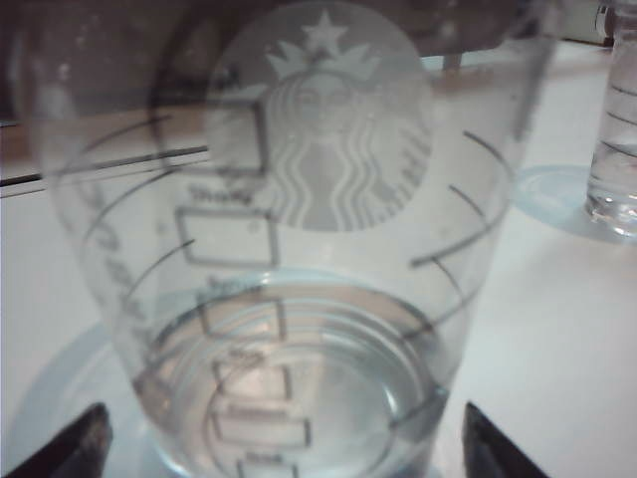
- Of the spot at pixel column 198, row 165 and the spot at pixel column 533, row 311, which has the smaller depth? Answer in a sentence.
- The spot at pixel column 533, row 311 is closer to the camera.
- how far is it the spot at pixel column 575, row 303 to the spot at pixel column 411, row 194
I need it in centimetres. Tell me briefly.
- Around 10.8 cm.
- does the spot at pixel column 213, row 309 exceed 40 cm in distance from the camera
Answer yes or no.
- no
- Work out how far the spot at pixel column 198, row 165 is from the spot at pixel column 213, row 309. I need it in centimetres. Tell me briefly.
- Close to 14.2 cm.
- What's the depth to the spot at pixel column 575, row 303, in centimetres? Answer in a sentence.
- The spot at pixel column 575, row 303 sits about 17.9 cm away.
